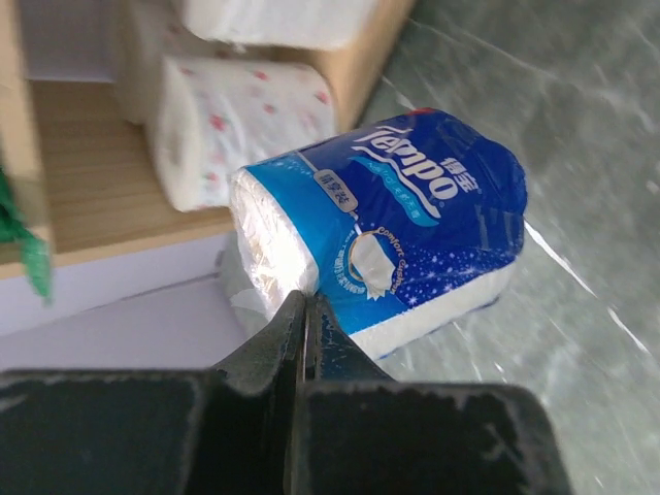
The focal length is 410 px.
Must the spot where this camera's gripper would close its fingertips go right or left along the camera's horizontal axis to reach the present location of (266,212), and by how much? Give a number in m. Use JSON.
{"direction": "left", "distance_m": 0.024}

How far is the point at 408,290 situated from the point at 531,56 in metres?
0.209

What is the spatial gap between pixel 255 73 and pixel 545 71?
19.3 cm

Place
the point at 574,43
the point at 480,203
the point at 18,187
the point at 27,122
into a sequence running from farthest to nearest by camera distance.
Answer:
the point at 574,43 → the point at 18,187 → the point at 27,122 → the point at 480,203

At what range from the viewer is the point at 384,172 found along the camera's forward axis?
0.511 feet

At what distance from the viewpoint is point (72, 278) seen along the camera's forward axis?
594mm

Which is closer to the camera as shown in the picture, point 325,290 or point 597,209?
point 325,290

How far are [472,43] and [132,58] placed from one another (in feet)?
0.850

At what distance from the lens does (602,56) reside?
0.232 meters

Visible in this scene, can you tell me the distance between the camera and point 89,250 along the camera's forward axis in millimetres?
272

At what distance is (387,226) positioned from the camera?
145 millimetres

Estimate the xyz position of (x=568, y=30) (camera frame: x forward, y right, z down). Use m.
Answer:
(0.242, 0.145, -0.133)

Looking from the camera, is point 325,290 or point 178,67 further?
point 178,67

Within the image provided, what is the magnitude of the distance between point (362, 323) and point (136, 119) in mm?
295

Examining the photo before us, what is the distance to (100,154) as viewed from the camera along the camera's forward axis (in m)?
0.328

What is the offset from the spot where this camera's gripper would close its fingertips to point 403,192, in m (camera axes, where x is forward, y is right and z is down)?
(0.003, 0.027, -0.041)

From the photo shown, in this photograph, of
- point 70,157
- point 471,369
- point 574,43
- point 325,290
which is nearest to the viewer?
point 325,290

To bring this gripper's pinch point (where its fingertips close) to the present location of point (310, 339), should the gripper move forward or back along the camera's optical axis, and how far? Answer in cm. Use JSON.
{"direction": "back", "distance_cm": 5.4}

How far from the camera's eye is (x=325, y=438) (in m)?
0.030

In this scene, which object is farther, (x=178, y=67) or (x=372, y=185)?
(x=178, y=67)

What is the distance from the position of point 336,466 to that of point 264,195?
0.404 feet

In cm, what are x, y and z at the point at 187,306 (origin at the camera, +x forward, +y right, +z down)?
(72.9, -25.6, 10.2)

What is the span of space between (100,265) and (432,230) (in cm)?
59.3

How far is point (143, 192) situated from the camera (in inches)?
12.57

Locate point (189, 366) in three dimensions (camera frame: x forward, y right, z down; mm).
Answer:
(663, -230, 192)

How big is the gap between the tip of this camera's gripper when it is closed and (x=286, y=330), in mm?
51

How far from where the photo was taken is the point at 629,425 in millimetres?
263
